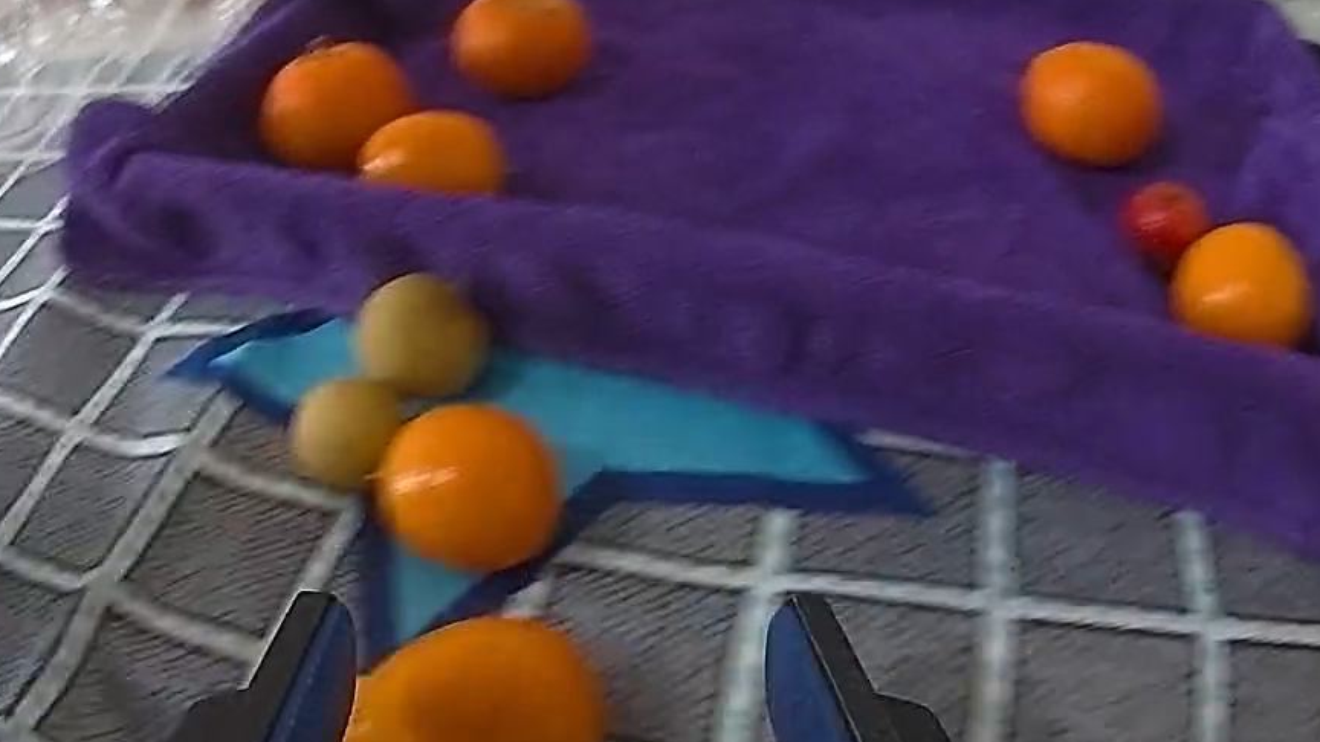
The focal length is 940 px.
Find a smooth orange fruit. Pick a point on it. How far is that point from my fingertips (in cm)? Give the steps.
Where the fingertips would meet: pixel (568, 636), depth ≈ 12.9 cm
Smooth orange fruit: pixel (462, 483), depth ≈ 16.5 cm
Forward = object depth - fingertip depth = 16.5 - 12.9 = 3.6 cm
Right of the fingertips ≈ -1.9 cm
Down from the fingertips ≈ -1.8 cm
Straight-line distance = √(forward² + right² + down²) = √(3.6² + (-1.9)² + (-1.8)²) = 4.5 cm
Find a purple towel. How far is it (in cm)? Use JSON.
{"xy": [792, 193], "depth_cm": 23.7}
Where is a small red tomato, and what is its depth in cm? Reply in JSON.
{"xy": [1166, 222], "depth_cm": 19.3}
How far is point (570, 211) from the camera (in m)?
0.19
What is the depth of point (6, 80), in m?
0.36
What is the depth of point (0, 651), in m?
0.17
